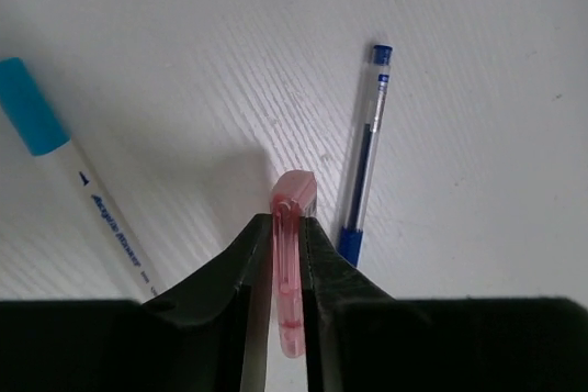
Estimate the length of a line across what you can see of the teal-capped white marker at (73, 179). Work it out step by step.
Physical size ≈ 1.3 cm
Edge pixels: (58, 189), (90, 168)
Size in pixels = √((90 − 58)² + (189 − 168)²) = 38 px
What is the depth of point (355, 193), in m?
0.202
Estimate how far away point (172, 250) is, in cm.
17.5
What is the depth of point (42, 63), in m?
0.140
